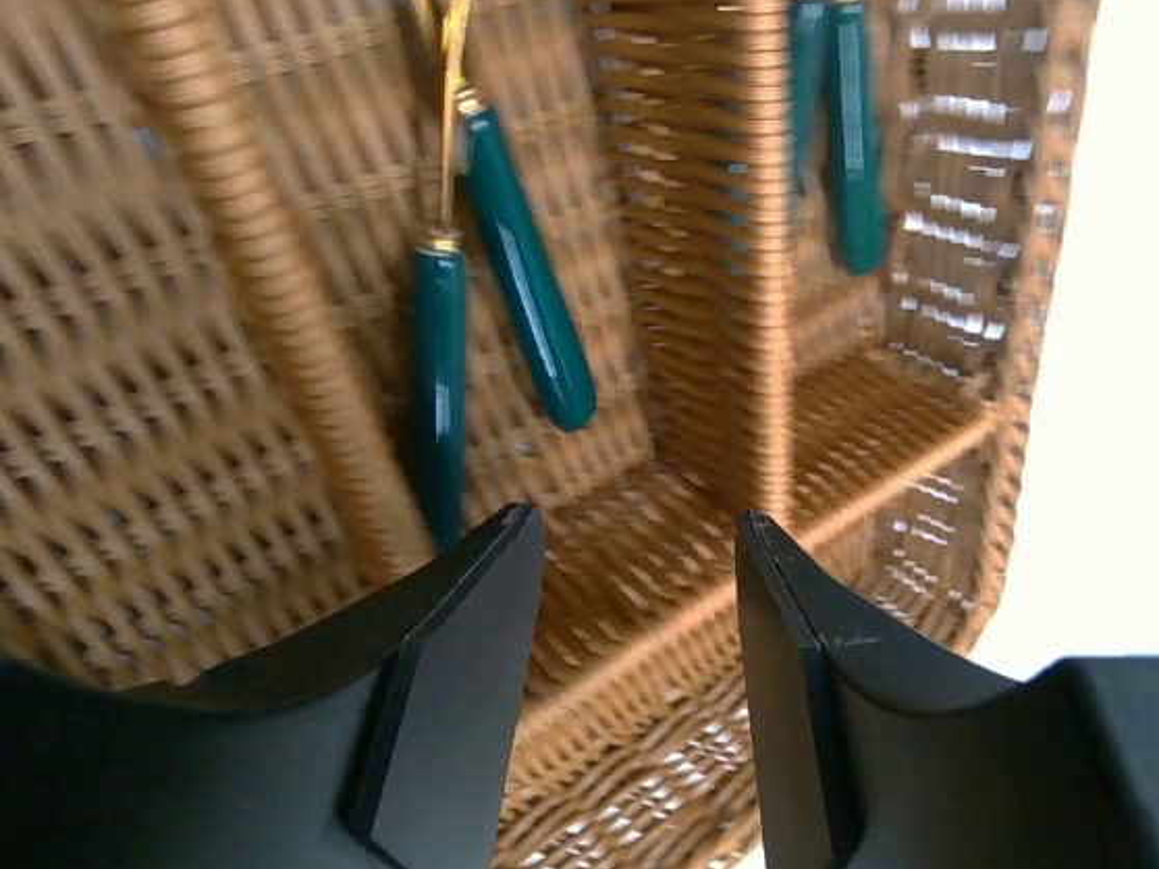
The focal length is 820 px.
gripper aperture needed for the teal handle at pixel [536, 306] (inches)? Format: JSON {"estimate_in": 0.4}
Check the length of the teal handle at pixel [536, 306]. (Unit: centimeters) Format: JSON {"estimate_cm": 7.7}
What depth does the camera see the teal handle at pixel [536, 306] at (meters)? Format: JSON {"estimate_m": 0.181}
